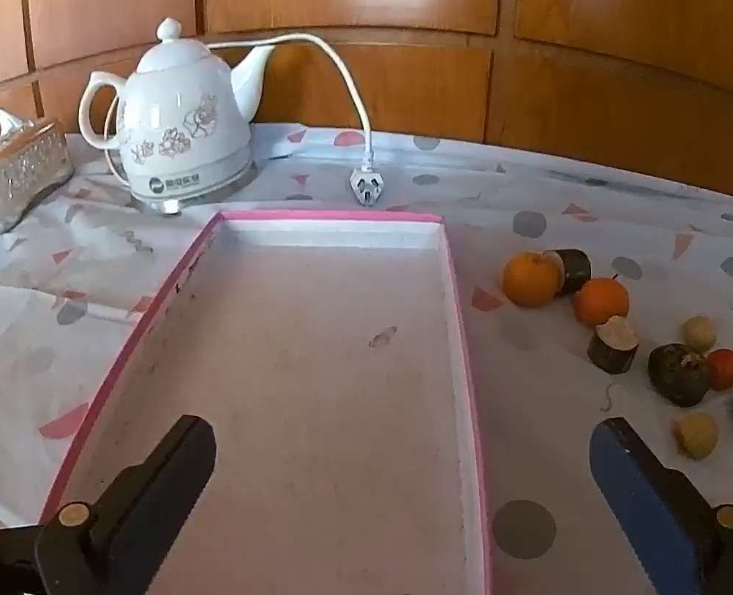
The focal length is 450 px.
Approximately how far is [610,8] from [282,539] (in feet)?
1.864

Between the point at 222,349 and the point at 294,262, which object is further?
the point at 294,262

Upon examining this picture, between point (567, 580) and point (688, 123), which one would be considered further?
point (688, 123)

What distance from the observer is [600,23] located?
0.388 meters

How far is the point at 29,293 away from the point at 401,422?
345 mm

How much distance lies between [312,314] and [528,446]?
15.9cm

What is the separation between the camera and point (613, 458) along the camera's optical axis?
9.0cm

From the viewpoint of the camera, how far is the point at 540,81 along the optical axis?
454mm

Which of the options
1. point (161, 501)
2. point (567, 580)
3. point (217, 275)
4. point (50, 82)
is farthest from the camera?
point (50, 82)

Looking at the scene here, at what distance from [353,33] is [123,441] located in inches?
18.85

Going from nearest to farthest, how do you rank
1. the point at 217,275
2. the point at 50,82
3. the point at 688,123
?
the point at 217,275, the point at 688,123, the point at 50,82

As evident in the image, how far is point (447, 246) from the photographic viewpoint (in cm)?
30.8

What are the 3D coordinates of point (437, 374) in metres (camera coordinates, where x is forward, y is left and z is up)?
(0.254, -0.041, -0.045)

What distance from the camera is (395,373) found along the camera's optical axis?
255 mm

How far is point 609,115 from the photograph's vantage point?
1.489ft

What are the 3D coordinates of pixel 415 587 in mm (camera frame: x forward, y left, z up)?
(157, -18, -120)

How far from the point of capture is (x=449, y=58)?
0.461m

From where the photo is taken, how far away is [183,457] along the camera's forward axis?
0.299 ft

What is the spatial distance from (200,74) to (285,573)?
42.4 cm

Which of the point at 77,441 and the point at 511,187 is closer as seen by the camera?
the point at 77,441

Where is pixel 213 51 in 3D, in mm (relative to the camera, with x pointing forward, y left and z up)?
(500, 205, 318)

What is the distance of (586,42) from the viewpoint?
40.8 centimetres

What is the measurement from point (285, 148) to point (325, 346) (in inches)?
13.07
